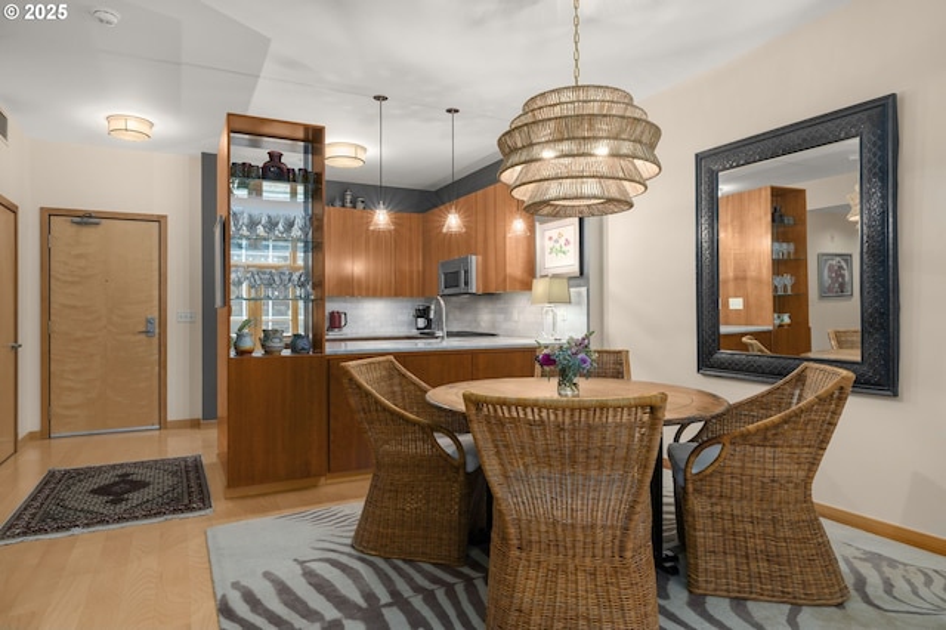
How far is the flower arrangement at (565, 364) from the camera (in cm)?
251.4
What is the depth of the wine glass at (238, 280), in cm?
371.9
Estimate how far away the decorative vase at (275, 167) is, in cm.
385.7
